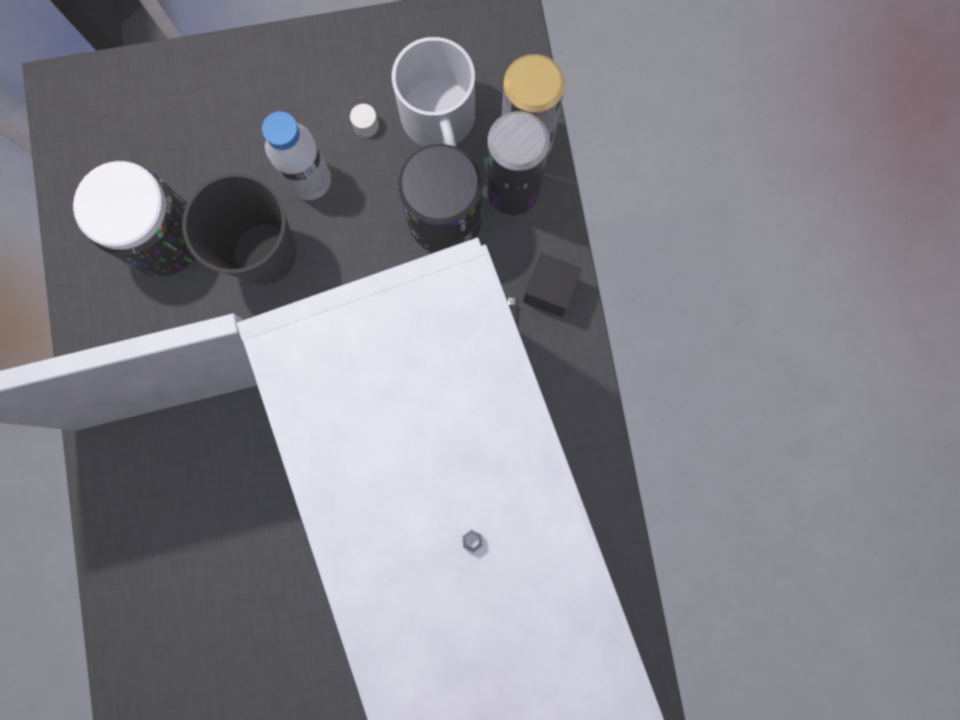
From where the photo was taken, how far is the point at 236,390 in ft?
2.655

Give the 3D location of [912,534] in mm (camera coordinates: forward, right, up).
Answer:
(1681, 879, -355)

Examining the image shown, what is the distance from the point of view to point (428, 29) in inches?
33.98

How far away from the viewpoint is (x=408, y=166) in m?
0.728

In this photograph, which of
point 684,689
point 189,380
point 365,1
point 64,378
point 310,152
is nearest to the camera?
point 64,378

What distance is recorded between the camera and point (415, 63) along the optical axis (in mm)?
808

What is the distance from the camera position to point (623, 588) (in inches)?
30.96

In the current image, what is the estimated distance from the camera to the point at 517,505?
56.1 cm

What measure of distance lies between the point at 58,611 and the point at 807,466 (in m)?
1.548

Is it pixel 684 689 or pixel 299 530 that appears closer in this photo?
pixel 299 530

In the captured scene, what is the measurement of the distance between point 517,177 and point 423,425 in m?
0.267

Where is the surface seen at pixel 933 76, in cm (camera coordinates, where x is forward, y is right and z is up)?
(181.3, 99.4, 62.2)

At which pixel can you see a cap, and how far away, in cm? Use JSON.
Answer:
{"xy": [364, 120], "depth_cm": 82.5}

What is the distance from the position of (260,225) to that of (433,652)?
0.473 metres

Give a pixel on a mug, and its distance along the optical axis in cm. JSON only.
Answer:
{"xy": [435, 88], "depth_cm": 85.0}

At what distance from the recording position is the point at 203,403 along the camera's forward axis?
2.660 ft

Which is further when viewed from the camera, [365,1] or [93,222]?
[365,1]

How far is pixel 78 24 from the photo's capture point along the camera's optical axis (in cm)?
167.5

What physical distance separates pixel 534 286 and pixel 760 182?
1183mm
